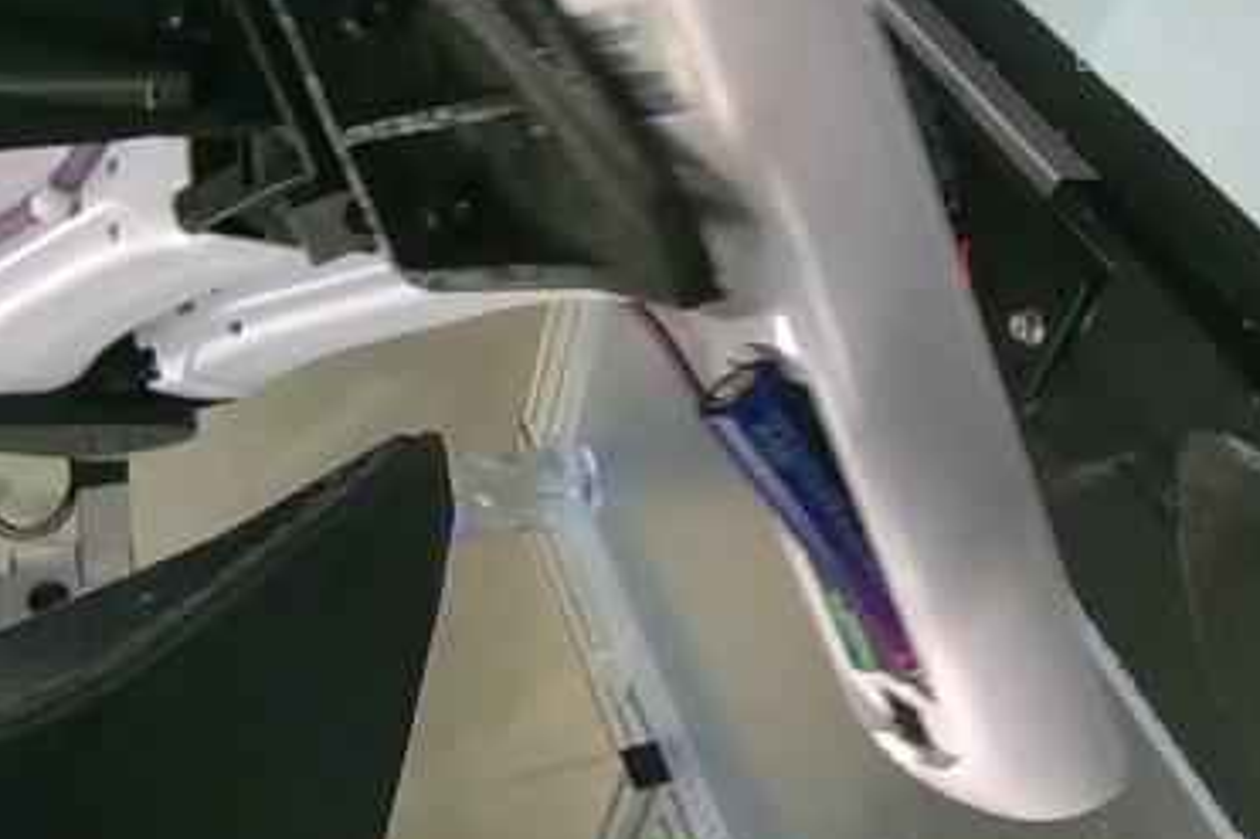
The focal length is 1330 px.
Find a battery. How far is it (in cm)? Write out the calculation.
Location: (759, 409)
Endpoints: (733, 368), (917, 674)
Apparent size = √((917 − 733)² + (674 − 368)²) = 357 px
True size ≈ 4.3 cm
Distance = focal length × true size ÷ apparent size = 1330 × 4.3 ÷ 357 = 16.0 cm
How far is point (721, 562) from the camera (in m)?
0.77
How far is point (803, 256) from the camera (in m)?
0.14
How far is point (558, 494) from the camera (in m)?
0.95
